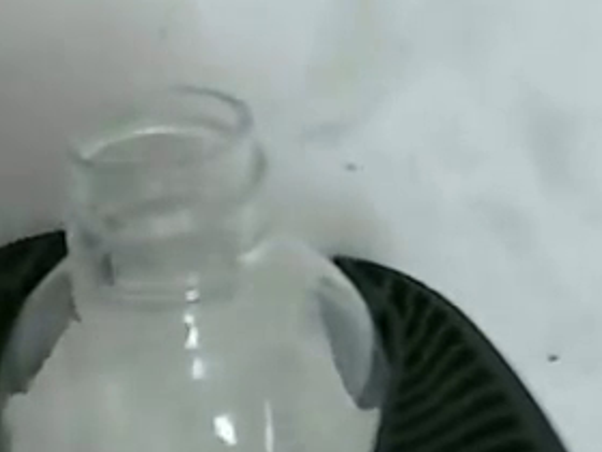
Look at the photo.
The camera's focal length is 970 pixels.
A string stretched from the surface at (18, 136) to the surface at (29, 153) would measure 0.1 in.
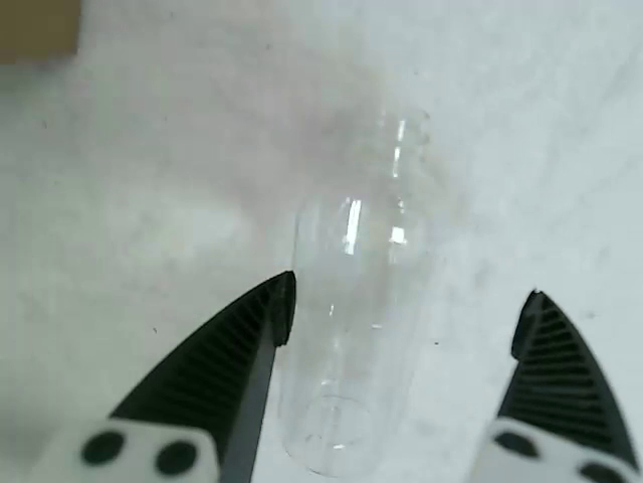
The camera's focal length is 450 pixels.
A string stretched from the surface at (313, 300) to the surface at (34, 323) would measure 4.5 in.
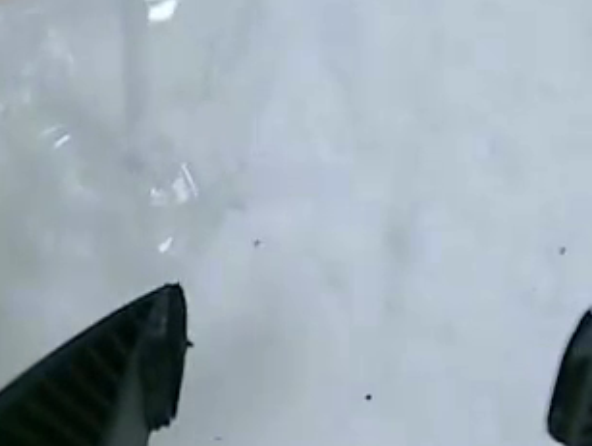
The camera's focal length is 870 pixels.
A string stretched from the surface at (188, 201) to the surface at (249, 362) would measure 1.5 in.
